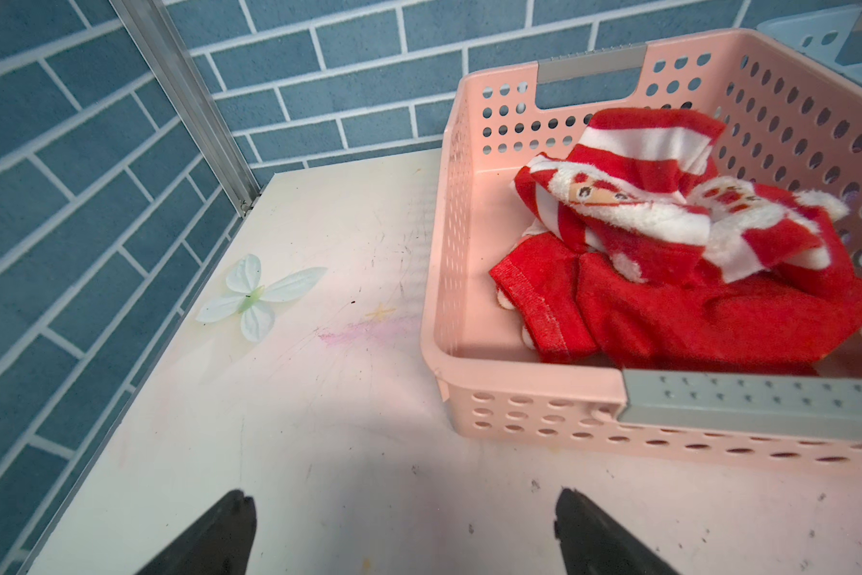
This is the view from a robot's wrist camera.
From the end effector fingertips to the pink basket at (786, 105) it is 12.4 inches.
